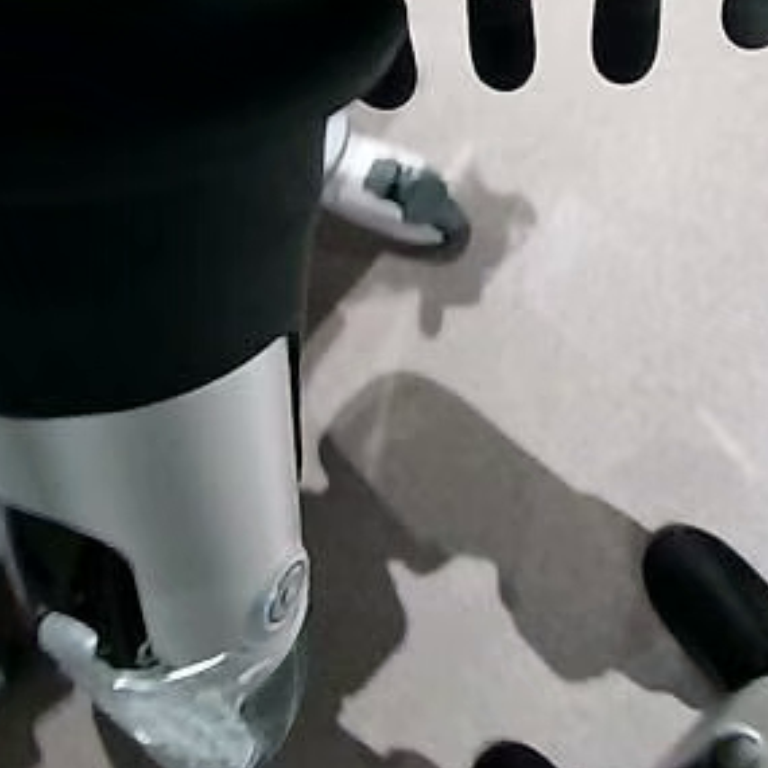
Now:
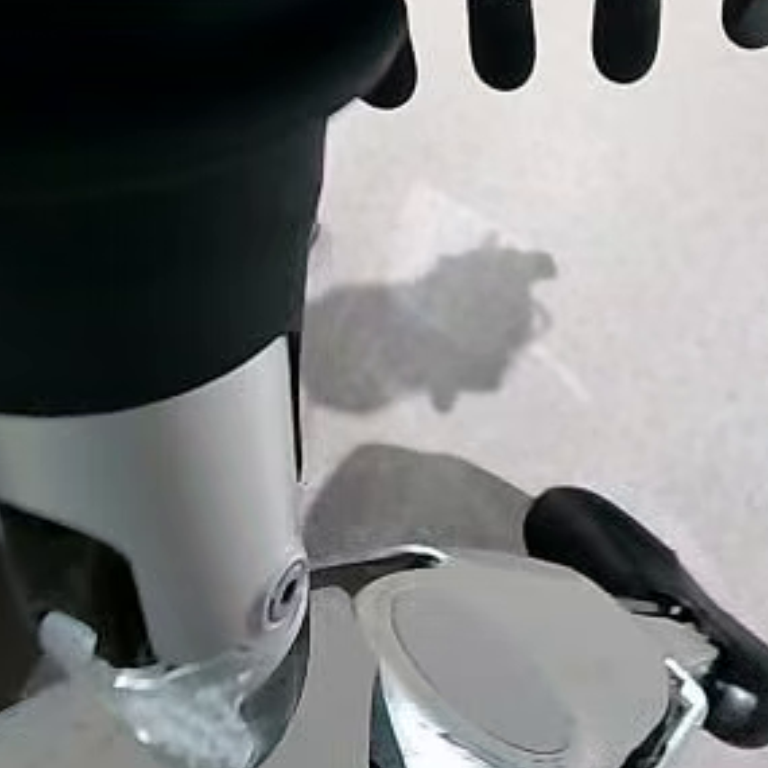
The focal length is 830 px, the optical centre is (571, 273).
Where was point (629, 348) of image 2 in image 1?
[765, 395]
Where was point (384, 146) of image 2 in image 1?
[532, 144]
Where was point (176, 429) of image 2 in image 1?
on the gripper
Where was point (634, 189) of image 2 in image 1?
out of view
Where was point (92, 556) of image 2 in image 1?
on the gripper
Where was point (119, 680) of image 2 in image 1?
on the gripper
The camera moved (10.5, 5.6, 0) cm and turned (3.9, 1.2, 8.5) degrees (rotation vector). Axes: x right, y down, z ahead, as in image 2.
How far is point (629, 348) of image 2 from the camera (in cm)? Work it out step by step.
Same point in image 1: (765, 395)
Lens distortion: small
Corrected for the turn = (765, 395) rotated by (-3.9, -1.2, -8.5) degrees = (769, 423)
Parallax in x = 769 - 629 = 140 px
Pixels from centre = 769 - 571 = 198 px
Depth = (focal length * move right - pixels from centre * move ahead) / parallax = (830 * 10.5 - 198 * 0) / 140 = (8715 - 0) / 140 = 8715 / 140 = 62.2 cm
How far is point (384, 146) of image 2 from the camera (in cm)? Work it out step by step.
Same point in image 1: (532, 144)
Lens distortion: small
Corrected for the turn = (532, 144) rotated by (-3.9, -1.2, -8.5) degrees = (501, 209)
Parallax in x = 501 - 384 = 117 px
Pixels from centre = 501 - 571 = -70 px
Depth = (focal length * move right - pixels from centre * move ahead) / parallax = (830 * 10.5 - (-70) * 0) / 117 = (8715 - 0) / 117 = 8715 / 117 = 74.5 cm
